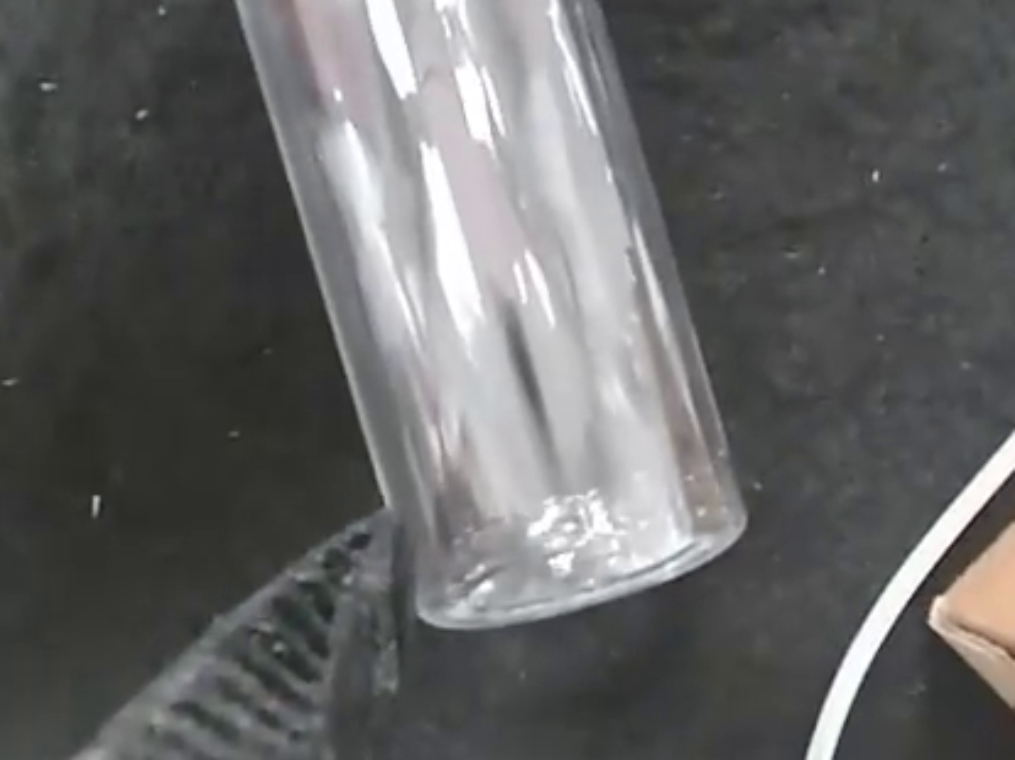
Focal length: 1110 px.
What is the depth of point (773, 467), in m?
0.156
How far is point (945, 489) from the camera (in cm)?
15.7
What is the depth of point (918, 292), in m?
0.157
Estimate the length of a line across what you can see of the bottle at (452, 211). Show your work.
True size: about 4.7 cm
Edges: (313, 252), (640, 156)
Apparent size = sqrt((640 - 313)^2 + (252 - 156)^2) = 341 px
